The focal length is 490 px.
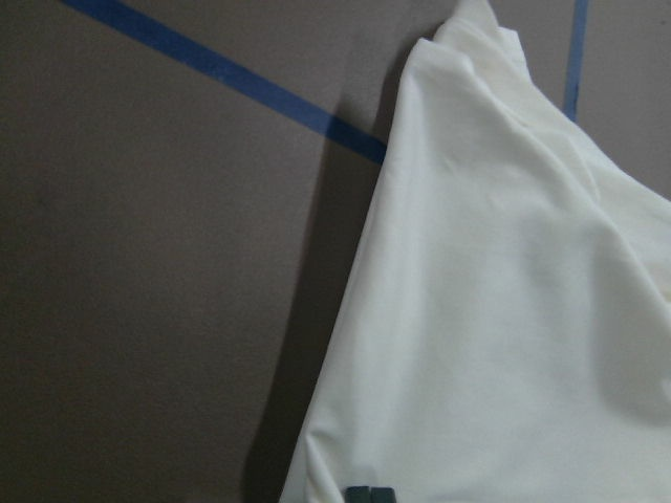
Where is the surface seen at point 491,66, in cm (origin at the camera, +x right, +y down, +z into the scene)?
(7.1, -8.6, 22.4)

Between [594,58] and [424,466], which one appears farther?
[594,58]

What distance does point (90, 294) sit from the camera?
146 mm

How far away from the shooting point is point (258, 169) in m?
0.174

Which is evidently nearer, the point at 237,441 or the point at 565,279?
the point at 237,441

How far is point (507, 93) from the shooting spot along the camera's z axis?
0.737ft

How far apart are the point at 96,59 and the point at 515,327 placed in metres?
0.192

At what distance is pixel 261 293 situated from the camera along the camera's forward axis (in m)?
0.169

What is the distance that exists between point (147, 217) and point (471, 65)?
0.152 m

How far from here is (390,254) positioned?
0.622 feet

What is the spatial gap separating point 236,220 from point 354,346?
6.1 centimetres

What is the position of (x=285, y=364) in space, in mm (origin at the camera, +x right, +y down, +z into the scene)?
(-18, 38, 170)

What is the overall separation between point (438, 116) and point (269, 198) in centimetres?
8.4

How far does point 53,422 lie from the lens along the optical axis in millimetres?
138

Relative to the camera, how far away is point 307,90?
18.7 cm

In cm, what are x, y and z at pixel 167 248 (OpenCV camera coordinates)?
(-5.4, -0.2, 15.7)

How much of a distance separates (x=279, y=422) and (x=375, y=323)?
4.9 cm

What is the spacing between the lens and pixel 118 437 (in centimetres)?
14.5

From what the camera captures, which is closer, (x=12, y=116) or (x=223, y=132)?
(x=12, y=116)

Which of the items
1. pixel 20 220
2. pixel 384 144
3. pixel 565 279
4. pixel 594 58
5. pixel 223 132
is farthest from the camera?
pixel 594 58

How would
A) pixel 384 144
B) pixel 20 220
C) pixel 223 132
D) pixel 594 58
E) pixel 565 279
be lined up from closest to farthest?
pixel 20 220, pixel 223 132, pixel 384 144, pixel 565 279, pixel 594 58

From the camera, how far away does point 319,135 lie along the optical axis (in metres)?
0.187

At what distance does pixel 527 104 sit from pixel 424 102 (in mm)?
60
